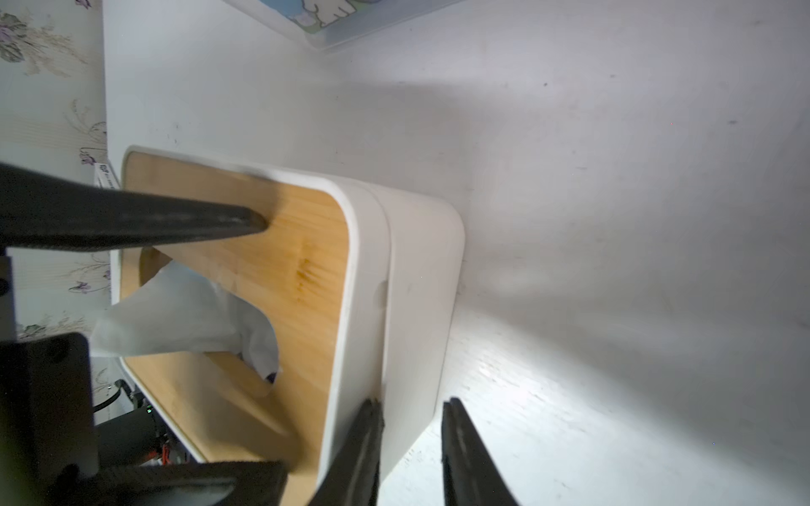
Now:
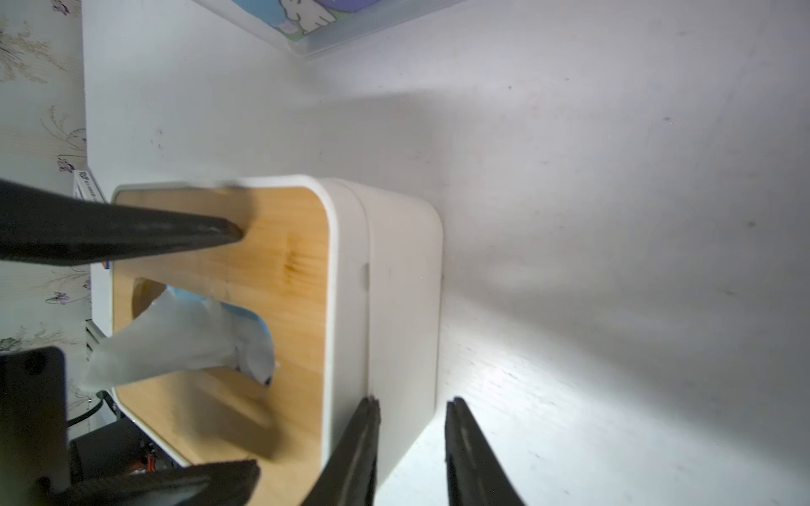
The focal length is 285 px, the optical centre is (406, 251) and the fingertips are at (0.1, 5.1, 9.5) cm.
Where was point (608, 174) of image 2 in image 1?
[657, 182]
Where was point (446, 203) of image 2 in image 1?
[471, 208]
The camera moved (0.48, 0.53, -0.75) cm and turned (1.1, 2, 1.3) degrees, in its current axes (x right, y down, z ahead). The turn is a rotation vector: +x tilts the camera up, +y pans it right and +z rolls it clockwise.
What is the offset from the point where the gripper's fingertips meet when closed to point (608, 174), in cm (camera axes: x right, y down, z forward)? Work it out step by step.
In image 1: (657, 182)
Lens distortion: small
Without the rotation = (657, 182) rotated by (-1.1, -2, -1.3) degrees = (637, 184)
Parallax in x = 637 - 608 = 29 px
Pixels from centre = 637 - 406 = 231 px
Depth = (focal length · move right - pixels from centre · move ahead) / parallax = (285 · 0.48 - 231 · (-0.75)) / 29 = (136.8 - (-173.25)) / 29 = 310.05 / 29 = 10.7 cm
Right of the camera ≈ 7.6 cm
Down from the camera ≈ -2.7 cm
From the fingertips = (right, down, depth) - fingertips = (7.6, -2.7, 10.7) - (0.1, 5.1, 9.5) = (7.5, -7.8, 1.2) cm
Would closing now pinch that exact spot? no
